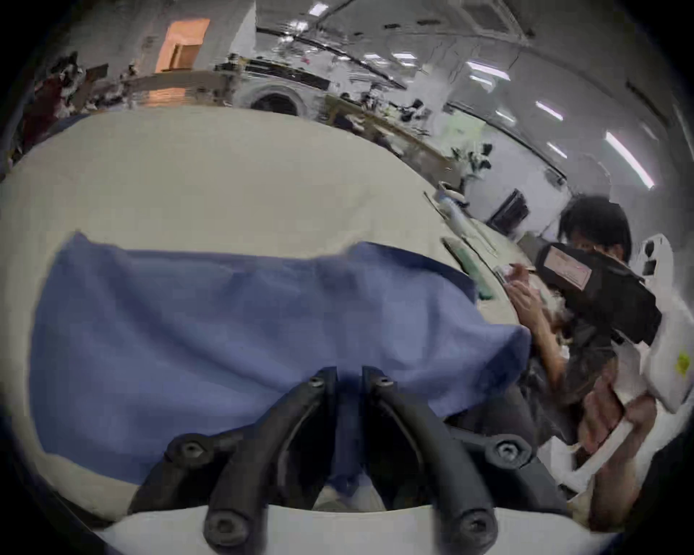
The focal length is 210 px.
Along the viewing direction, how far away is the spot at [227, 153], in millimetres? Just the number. 298
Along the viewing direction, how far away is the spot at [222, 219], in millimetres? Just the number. 195
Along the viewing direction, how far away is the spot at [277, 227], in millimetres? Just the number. 228
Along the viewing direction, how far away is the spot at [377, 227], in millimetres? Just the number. 342
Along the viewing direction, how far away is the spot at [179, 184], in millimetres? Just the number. 194
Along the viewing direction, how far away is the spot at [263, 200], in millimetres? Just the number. 250
